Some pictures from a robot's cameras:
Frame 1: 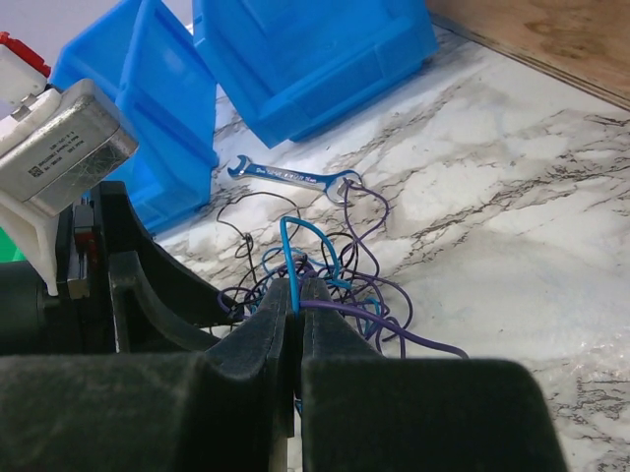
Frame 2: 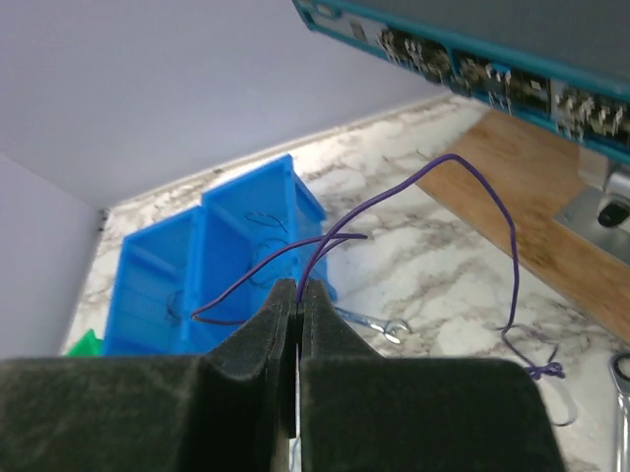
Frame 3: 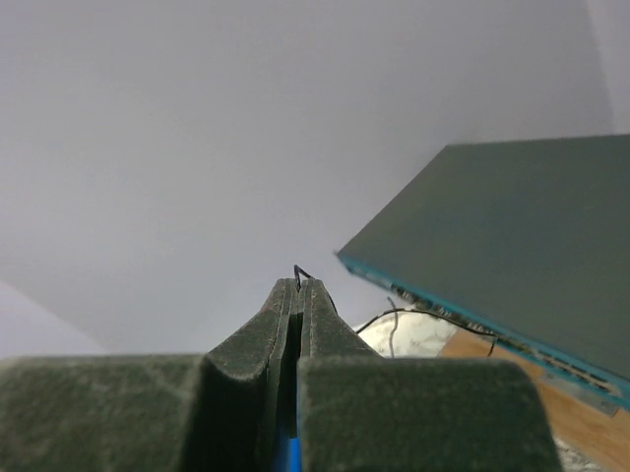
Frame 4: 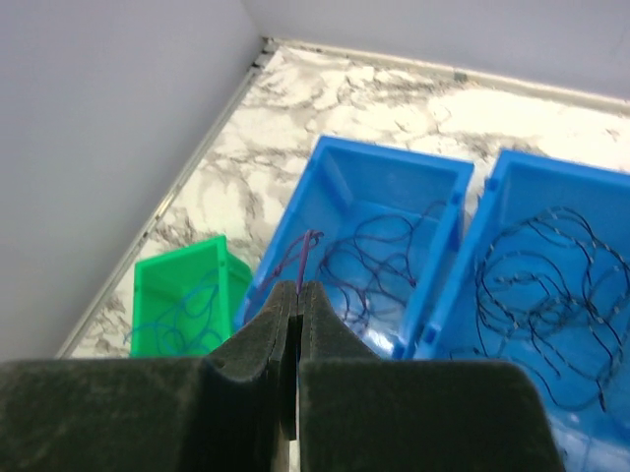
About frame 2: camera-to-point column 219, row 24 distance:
21.1 inches
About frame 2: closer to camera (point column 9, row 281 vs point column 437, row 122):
point column 437, row 122
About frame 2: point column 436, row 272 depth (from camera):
18.8 inches
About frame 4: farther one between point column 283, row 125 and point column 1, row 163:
point column 283, row 125
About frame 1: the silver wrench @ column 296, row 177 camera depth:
12.8 inches
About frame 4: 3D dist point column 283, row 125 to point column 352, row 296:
10.9 inches
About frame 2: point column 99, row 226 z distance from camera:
35.9 inches
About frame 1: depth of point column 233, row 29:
13.4 inches
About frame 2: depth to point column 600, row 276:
15.3 inches
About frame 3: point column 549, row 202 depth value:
16.8 inches
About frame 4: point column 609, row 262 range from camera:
13.9 inches
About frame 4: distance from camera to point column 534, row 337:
14.0 inches
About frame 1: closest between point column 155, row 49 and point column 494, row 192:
point column 494, row 192
